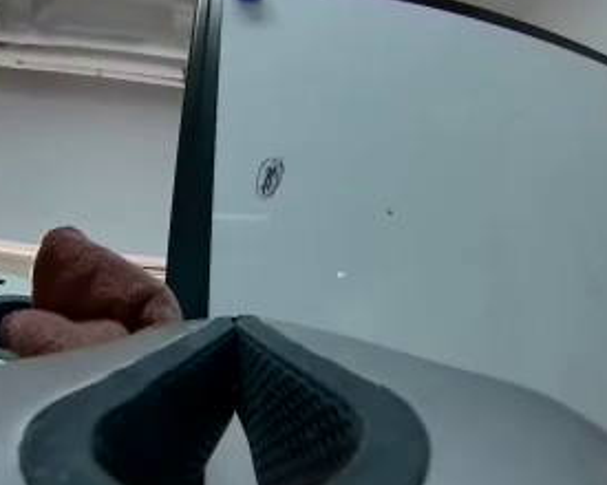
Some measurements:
### How far does the surface at column 171, row 78 lie from the point of view of this shot?
1: 36.7 cm
2: 76.7 cm
3: 160.6 cm
3

### The surface at column 462, row 353 vs the cloth at column 96, row 292, which is nearer the lens?
1: the surface at column 462, row 353
2: the cloth at column 96, row 292
2

### depth of the board at column 475, row 190 relative to the surface at column 246, row 225, how much more
1: 5.0 cm
2: 10.5 cm
3: 22.1 cm
1

### depth from camera for the surface at column 502, row 124
1: 13.8 cm
2: 46.2 cm
3: 25.3 cm
4: 84.4 cm
3

### Am I right that the surface at column 243, row 113 is closer to the camera than the surface at column 168, row 210, or not?
1: Yes
2: No
1

